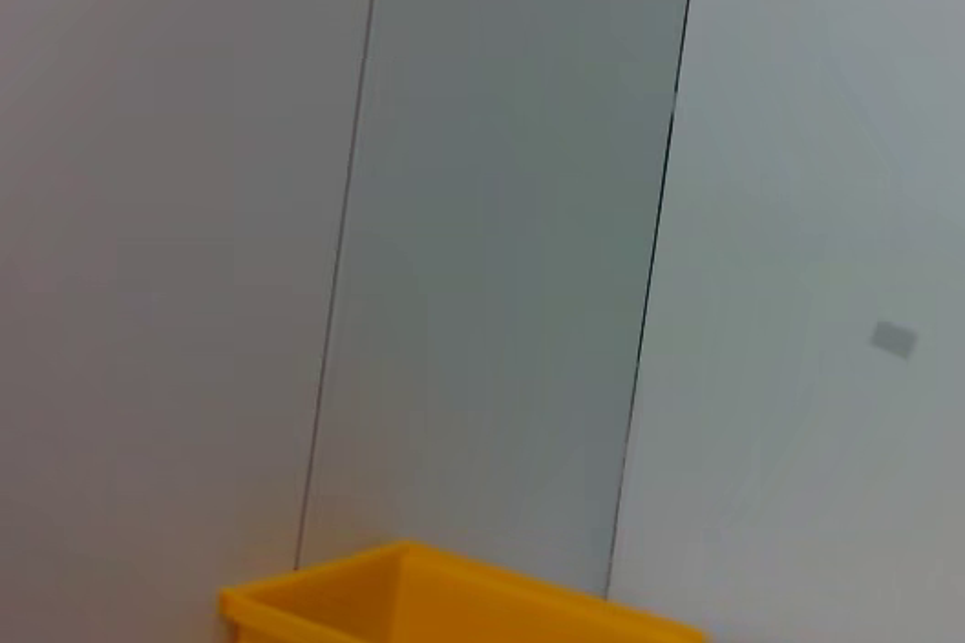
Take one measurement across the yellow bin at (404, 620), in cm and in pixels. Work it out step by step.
Physical span ≈ 20.8 cm
Edge pixels: (233, 621), (669, 621)
Span in the image = 669 - 233 = 436 px
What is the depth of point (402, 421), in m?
0.626
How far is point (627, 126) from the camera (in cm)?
85.7
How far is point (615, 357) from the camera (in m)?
0.899
